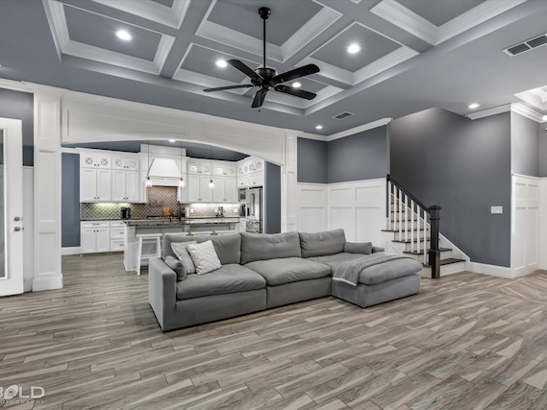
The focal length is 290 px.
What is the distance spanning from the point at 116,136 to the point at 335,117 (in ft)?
12.8

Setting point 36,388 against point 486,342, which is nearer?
point 36,388

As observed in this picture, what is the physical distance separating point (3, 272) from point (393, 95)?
6167mm

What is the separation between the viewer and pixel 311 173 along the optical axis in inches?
274

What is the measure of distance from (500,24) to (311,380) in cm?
360

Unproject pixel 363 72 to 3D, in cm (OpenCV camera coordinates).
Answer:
(133, -194, 416)

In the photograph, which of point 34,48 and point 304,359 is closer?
point 304,359

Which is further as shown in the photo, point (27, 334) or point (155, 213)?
point (155, 213)

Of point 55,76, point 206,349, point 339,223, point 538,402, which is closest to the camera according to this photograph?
point 538,402

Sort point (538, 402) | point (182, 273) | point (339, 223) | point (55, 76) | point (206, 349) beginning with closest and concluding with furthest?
point (538, 402), point (206, 349), point (182, 273), point (55, 76), point (339, 223)

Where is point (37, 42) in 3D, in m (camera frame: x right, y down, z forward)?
(-2.49, -1.72, 3.16)

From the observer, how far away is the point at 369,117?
5569 millimetres

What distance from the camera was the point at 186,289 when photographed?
119 inches

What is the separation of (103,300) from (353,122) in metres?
5.33

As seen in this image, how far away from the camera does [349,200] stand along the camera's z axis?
654 cm

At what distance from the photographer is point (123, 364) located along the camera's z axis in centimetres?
237

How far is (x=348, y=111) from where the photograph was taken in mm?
5237

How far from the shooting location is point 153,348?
2631mm

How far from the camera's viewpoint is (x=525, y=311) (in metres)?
3.34

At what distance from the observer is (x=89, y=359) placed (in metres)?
2.46

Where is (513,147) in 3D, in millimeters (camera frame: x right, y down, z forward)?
(4287, -1027, 4925)

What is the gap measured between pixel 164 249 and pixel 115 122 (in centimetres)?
253

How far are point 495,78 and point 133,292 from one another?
5903 millimetres
